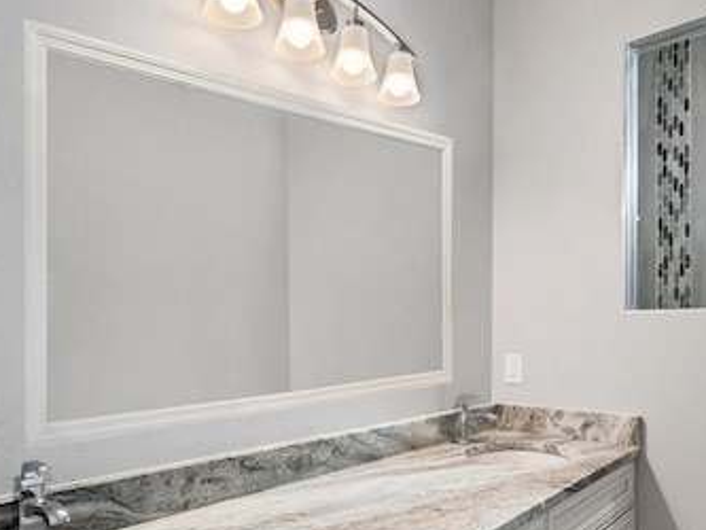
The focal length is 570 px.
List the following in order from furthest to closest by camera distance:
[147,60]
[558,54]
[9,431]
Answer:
[558,54]
[147,60]
[9,431]

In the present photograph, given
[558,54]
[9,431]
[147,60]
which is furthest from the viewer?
[558,54]

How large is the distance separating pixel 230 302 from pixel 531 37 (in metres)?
1.55

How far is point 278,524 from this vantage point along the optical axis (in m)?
1.12

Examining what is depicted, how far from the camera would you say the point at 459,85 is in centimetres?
210

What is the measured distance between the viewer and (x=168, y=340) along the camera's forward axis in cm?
126

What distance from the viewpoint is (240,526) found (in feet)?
3.63

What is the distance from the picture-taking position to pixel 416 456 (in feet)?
5.51

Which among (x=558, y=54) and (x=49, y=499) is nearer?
(x=49, y=499)

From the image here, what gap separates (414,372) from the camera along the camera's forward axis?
5.99 feet

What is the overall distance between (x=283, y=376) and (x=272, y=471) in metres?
0.24

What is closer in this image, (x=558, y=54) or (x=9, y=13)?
(x=9, y=13)

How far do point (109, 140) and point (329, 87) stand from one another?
0.65 meters

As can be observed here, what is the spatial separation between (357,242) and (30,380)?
944 mm

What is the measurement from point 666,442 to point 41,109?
1.87 metres

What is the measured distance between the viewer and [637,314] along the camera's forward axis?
71.3 inches

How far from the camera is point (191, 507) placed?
47.3 inches

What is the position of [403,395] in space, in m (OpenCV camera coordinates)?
(0.16, 0.42, 1.78)

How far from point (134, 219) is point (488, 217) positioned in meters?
1.36

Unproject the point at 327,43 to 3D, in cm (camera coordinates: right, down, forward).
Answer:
(-7, -59, 165)

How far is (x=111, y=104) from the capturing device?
4.05 ft

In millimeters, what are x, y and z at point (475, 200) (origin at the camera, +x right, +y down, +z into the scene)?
(457, -226, 2132)
